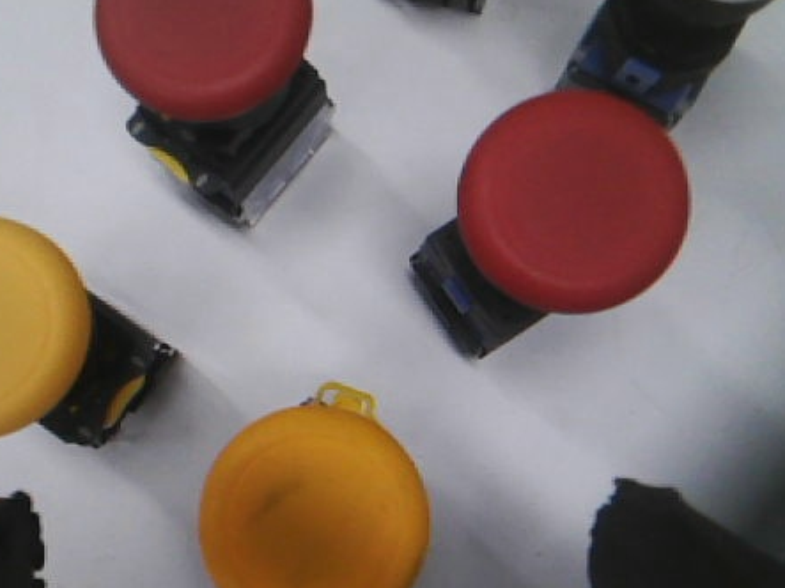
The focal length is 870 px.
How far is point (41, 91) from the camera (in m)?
0.23
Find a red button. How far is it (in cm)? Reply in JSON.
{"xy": [575, 181], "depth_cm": 14.4}
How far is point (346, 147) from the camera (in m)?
0.22
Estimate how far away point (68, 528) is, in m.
0.21
